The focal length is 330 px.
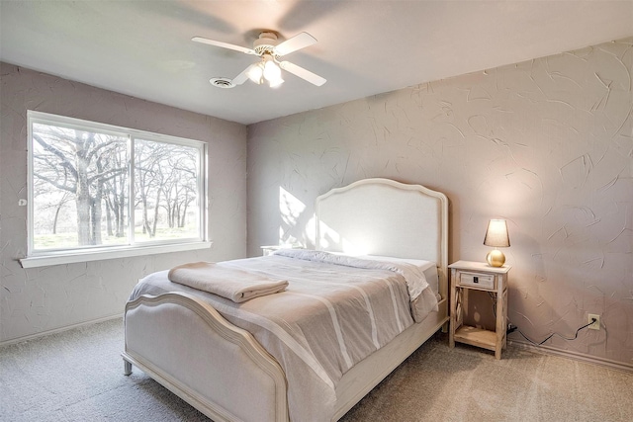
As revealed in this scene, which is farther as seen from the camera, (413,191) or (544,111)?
(413,191)

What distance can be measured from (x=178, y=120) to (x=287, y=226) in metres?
1.89

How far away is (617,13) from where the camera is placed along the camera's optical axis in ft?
6.57

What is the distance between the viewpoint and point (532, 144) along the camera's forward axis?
2.66 meters

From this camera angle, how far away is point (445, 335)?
2.97 meters

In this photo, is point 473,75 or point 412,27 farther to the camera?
point 473,75

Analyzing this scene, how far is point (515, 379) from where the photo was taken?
224 cm

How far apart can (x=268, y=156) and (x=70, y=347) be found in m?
2.97

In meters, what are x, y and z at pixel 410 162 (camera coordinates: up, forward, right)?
(0.49, 3.31, 0.95)

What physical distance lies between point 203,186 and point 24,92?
196cm

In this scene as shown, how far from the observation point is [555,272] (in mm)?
2592

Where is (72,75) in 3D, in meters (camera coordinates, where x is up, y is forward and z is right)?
(1.24, 3.01, -2.23)

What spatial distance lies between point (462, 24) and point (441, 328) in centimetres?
248

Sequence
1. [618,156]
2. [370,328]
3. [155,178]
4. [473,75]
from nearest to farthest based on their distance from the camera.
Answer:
[370,328], [618,156], [473,75], [155,178]

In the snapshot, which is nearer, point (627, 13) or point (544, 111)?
point (627, 13)

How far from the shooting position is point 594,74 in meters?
2.42

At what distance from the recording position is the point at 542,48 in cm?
245

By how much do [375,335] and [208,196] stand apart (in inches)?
124

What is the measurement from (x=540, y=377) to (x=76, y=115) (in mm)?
4480

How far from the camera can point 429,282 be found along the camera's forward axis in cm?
281

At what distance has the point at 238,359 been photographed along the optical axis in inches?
59.5

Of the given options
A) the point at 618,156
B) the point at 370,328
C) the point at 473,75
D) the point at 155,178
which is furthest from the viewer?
the point at 155,178

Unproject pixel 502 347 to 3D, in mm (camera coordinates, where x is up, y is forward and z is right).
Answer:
(-1093, 2631, 1493)
